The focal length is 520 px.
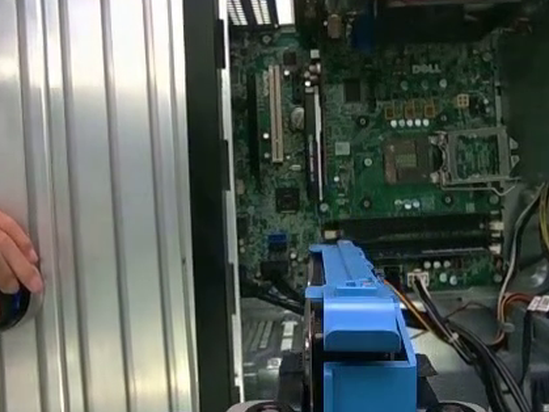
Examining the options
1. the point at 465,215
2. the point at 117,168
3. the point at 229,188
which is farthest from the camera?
the point at 117,168

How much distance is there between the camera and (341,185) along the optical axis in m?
0.47

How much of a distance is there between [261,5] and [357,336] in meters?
0.34

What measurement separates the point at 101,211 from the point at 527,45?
40.5cm

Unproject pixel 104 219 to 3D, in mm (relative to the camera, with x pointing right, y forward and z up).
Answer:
(-159, 504, -12)

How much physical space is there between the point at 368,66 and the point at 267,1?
0.387 feet

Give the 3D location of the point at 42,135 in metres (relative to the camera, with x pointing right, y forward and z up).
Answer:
(-0.218, 0.506, 0.067)

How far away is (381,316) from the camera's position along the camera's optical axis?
12.3 centimetres

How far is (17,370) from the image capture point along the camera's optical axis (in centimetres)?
51.2

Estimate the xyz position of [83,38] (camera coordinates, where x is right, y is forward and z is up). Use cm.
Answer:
(-18.1, 50.1, 15.9)

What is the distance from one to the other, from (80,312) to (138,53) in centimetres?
25.1

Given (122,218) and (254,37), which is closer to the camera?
(254,37)

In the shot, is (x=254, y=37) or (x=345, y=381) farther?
(x=254, y=37)

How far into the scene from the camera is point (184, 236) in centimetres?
50.0

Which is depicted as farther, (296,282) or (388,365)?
(296,282)

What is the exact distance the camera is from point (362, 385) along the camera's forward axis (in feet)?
0.39

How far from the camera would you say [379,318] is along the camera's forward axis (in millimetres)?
123

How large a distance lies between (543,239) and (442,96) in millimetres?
155

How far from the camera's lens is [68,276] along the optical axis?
0.51m

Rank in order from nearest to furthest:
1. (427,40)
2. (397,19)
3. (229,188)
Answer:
(229,188)
(397,19)
(427,40)

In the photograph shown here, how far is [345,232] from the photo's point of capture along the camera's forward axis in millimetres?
463

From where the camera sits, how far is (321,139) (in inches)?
18.01

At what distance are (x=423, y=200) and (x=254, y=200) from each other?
0.15m
